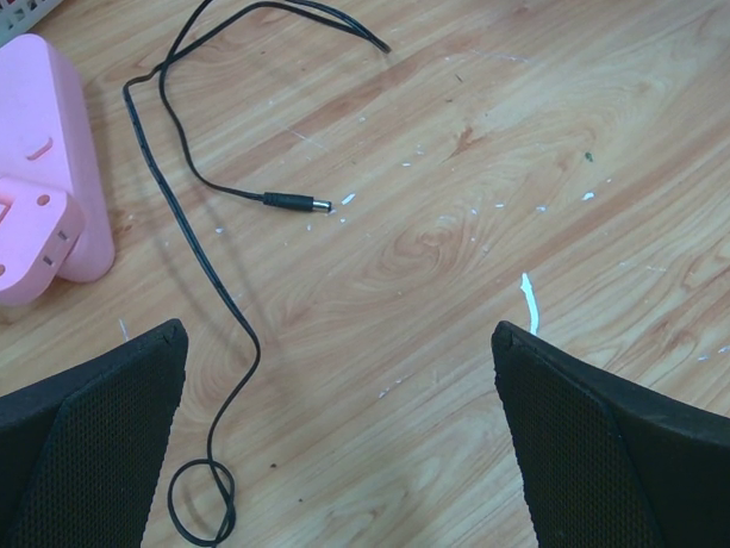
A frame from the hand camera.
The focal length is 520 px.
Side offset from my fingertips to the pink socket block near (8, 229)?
Left: 143 mm
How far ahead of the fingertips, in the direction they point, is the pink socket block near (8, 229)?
69 mm
